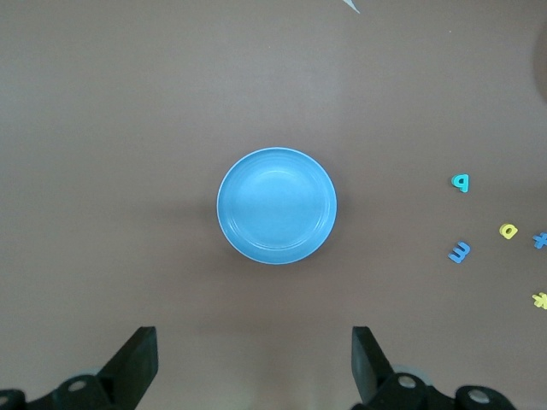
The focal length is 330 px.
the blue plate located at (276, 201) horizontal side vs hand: right
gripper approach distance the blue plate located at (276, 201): 40.3 cm
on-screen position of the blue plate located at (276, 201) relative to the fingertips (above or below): above
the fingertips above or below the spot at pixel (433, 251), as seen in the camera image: below
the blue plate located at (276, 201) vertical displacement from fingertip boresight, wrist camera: 4.0 cm up
